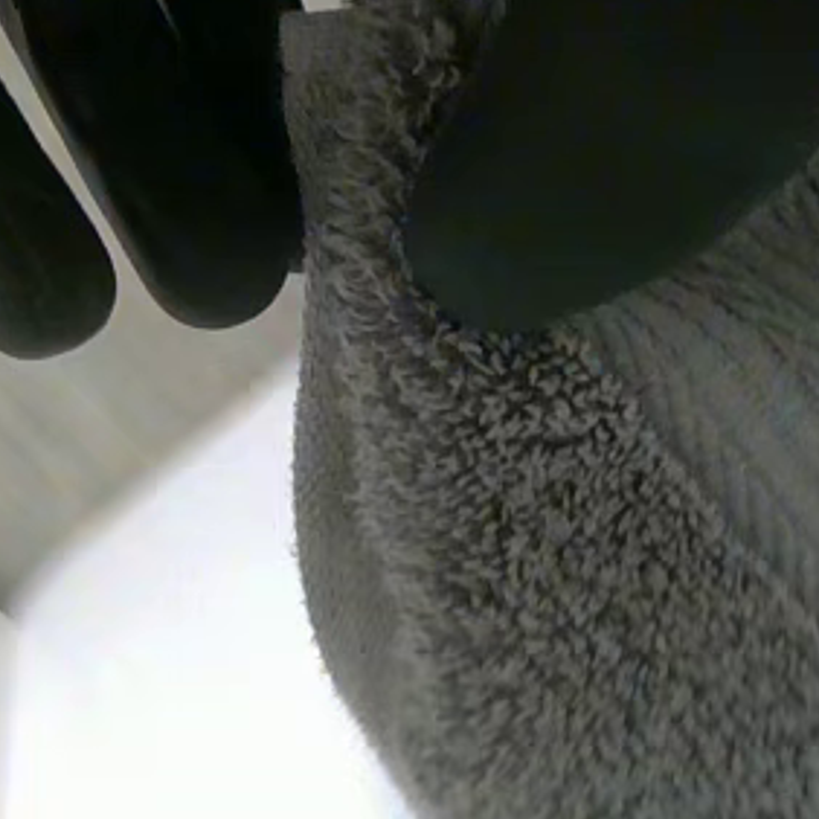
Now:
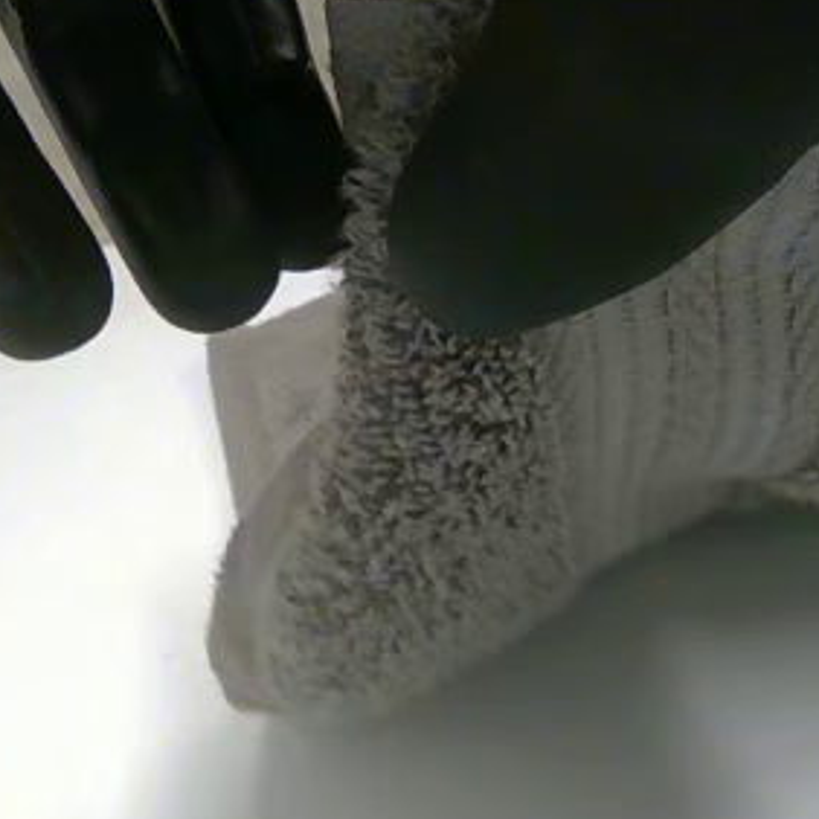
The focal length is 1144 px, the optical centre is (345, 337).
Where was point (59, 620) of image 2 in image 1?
out of view
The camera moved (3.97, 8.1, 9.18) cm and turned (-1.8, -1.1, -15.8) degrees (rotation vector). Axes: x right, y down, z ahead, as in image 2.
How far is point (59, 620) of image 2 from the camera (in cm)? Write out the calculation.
Match in image 1: out of view, so can't triangulate
Estimated depth ≈ 33.3 cm
